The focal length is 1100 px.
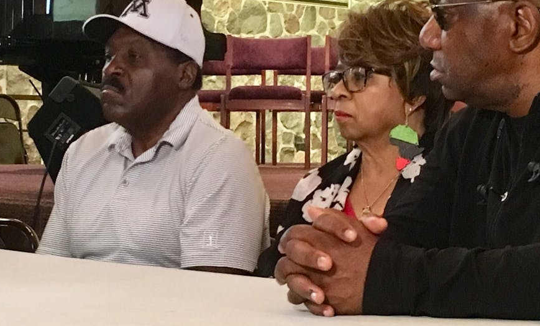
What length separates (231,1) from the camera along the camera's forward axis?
904 cm

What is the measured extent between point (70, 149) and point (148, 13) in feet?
1.22

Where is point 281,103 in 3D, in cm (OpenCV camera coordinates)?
(7, -37, 686)

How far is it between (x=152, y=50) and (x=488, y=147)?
1.10m

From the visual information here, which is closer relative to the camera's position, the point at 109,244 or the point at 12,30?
the point at 109,244

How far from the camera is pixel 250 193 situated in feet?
7.85

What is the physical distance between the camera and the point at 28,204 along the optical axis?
156 inches

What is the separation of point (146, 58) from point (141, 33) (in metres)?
0.06

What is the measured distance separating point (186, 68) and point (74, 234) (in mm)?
484

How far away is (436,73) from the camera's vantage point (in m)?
1.75

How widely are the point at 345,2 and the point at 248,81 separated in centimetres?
125

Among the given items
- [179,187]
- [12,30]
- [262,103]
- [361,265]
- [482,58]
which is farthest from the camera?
[262,103]

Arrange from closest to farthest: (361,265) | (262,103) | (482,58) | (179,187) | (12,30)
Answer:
(361,265)
(482,58)
(179,187)
(12,30)
(262,103)

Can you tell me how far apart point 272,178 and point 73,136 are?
1.87 m

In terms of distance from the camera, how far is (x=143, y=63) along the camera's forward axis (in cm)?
261

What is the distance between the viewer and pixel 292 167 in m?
7.06

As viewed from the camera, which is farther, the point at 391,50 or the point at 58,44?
the point at 58,44

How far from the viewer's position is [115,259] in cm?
241

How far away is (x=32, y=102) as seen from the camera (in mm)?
7609

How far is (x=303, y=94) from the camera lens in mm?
6921

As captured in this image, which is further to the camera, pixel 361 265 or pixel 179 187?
pixel 179 187

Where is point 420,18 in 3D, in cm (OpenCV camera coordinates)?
(35, -33, 255)

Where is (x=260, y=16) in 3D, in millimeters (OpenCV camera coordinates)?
(-84, -1233, 9236)
